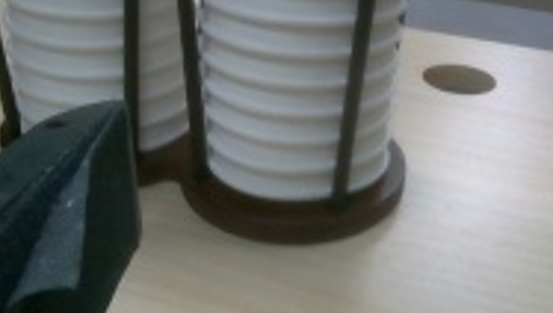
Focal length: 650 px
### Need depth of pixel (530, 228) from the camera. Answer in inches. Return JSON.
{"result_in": 11.1}

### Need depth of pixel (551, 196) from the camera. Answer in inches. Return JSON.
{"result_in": 11.9}

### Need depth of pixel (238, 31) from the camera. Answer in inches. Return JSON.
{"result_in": 9.6}

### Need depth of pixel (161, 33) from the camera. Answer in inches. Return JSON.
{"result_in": 11.4}

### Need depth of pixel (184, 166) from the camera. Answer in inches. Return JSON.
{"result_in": 12.3}

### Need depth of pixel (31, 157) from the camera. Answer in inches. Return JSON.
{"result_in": 3.1}

